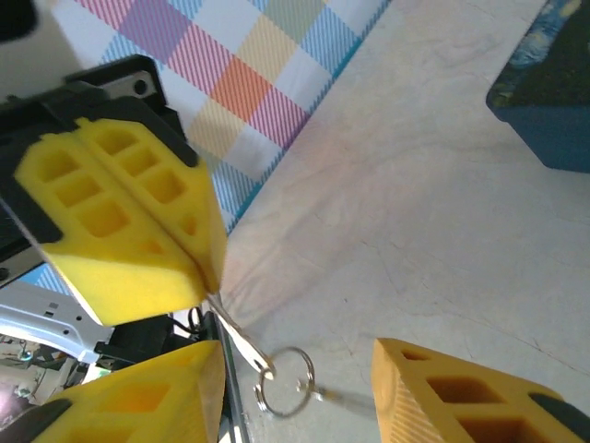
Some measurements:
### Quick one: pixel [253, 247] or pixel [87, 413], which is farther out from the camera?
Pixel [253, 247]

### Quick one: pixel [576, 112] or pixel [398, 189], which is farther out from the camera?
Pixel [398, 189]

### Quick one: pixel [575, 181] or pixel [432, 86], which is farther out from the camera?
Pixel [432, 86]

